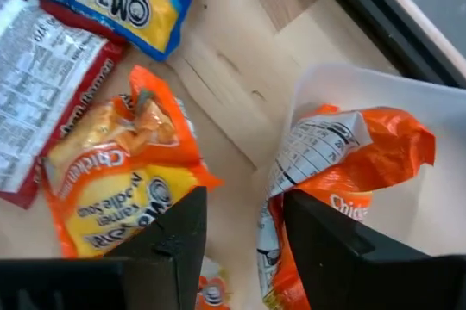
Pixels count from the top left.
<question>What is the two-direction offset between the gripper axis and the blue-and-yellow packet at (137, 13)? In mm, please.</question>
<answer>It's 71 millimetres to the left and 79 millimetres up in the gripper's frame.</answer>
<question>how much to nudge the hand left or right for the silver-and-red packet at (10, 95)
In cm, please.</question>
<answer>Roughly 14.7 centimetres to the left.</answer>
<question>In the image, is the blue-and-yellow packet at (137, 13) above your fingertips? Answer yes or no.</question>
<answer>Yes.</answer>
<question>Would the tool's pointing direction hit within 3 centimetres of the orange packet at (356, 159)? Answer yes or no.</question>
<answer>no</answer>
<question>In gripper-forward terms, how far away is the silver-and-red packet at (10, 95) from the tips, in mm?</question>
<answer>Approx. 83 millimetres.</answer>
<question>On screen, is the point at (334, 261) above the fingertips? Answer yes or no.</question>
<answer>No.</answer>
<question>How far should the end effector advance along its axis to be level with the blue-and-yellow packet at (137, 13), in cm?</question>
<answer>Roughly 12.0 centimetres ahead of the tips.</answer>
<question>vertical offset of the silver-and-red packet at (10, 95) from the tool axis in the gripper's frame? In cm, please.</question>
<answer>The TCP, moving up or down in the end effector's frame to center on the silver-and-red packet at (10, 95), needs to go 2.9 centimetres up.</answer>
